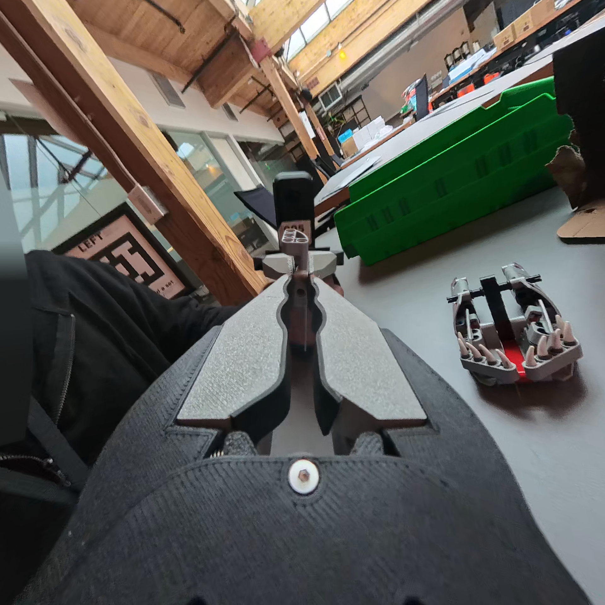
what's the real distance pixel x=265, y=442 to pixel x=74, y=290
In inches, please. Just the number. 12.5
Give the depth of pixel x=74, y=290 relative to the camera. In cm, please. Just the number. 33.4
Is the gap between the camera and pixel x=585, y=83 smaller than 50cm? yes
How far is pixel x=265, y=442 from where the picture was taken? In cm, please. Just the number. 23.2
